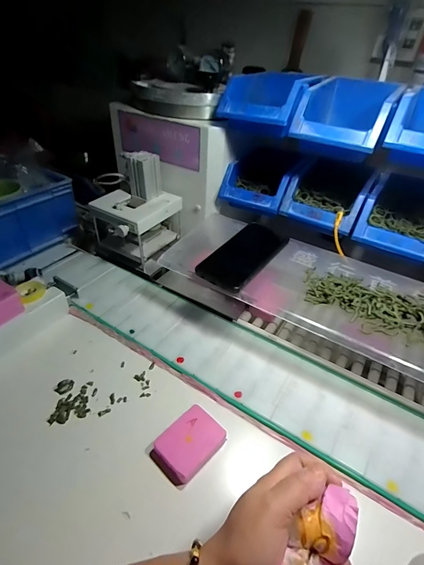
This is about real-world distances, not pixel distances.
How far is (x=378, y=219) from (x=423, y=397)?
0.264 meters

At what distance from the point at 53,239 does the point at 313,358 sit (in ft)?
1.822

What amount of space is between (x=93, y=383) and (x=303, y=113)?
485 millimetres

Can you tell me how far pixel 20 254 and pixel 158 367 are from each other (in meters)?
0.383

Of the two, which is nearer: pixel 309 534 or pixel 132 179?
pixel 309 534

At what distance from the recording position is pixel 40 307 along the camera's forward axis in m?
0.478

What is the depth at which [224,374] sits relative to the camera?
1.431ft

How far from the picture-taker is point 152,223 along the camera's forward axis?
0.573m

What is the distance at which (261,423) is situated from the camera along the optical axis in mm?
399

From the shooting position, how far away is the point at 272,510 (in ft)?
0.757

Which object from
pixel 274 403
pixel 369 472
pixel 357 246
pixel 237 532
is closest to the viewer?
pixel 237 532

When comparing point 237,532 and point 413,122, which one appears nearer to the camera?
point 237,532

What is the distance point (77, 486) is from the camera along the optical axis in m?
0.343

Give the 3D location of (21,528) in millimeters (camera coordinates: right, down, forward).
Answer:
(-191, 248, 320)

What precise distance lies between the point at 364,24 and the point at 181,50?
0.451 metres

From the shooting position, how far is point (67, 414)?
0.393m

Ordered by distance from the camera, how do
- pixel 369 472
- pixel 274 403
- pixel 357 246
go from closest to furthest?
pixel 369 472 < pixel 274 403 < pixel 357 246

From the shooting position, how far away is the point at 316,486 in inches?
9.89

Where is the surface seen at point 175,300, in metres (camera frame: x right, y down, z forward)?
(-0.064, 0.032, 0.555)

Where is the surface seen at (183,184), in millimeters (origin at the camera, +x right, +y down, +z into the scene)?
(-58, -196, 637)

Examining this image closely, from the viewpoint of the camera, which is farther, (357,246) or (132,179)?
(357,246)

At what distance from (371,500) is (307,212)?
0.395 m

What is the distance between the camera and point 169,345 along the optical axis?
0.474 meters
